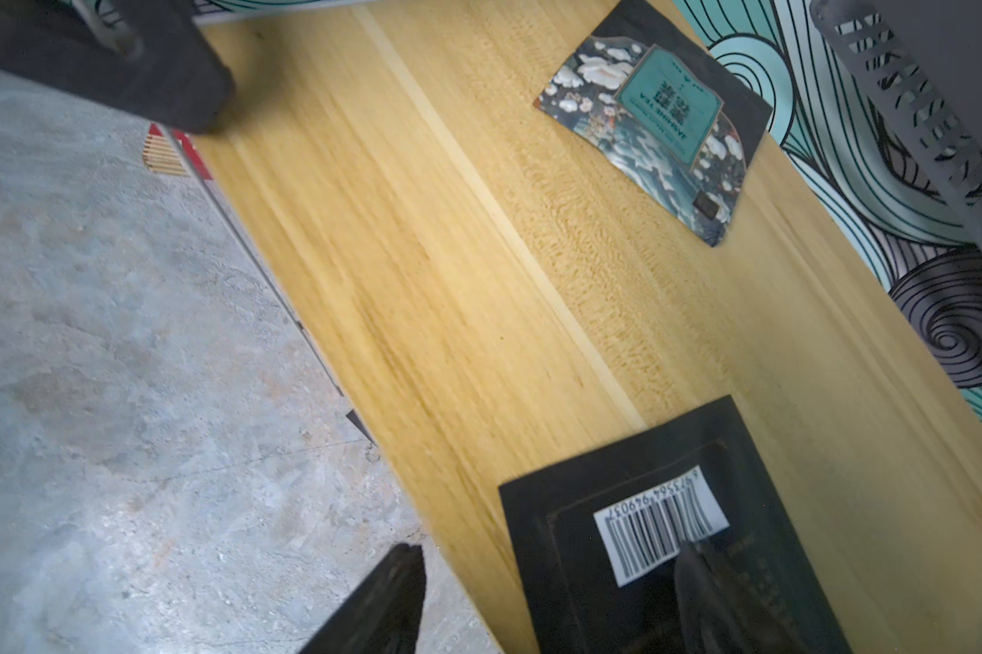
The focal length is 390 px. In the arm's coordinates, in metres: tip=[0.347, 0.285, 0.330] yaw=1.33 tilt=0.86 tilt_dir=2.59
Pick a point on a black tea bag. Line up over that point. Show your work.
Black tea bag: pixel (583, 540)
Where the gripper would land: (544, 563)
Offset right in the image ≈ 0.007 m
Offset up in the image ≈ 0.006 m
Image right, in the arm's axes = (cos(yaw), sin(yaw)) = (cos(1.33), sin(1.33)) = (0.238, 0.971)
Image up, in the arm's axes = (-sin(yaw), cos(yaw)) = (-0.971, 0.238)
Move = offset right · image right + offset up · image up = 0.007 · (0.238, 0.971) + 0.006 · (-0.971, 0.238) = (-0.004, 0.008) m
New position = tip + move = (0.347, 0.285) + (-0.004, 0.008) = (0.343, 0.293) m
Length of the move = √((-0.004)² + 0.008²) = 0.009 m
Lined up before moving (within 0.02 m)? 0.009 < 0.02, so yes
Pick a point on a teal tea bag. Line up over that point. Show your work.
Teal tea bag: pixel (655, 119)
Where the gripper would land: (544, 563)
Offset right in the image ≈ 0.040 m
Offset up in the image ≈ 0.140 m
Image right, in the arm's axes = (cos(yaw), sin(yaw)) = (cos(1.33), sin(1.33)) = (0.238, 0.971)
Image up, in the arm's axes = (-sin(yaw), cos(yaw)) = (-0.971, 0.238)
Move = offset right · image right + offset up · image up = 0.040 · (0.238, 0.971) + 0.140 · (-0.971, 0.238) = (-0.126, 0.072) m
New position = tip + move = (0.347, 0.285) + (-0.126, 0.072) = (0.221, 0.357) m
Length of the move = √((-0.126)² + 0.072²) = 0.145 m
Lined up before moving (within 0.02 m)? 0.145 ≥ 0.02, so no
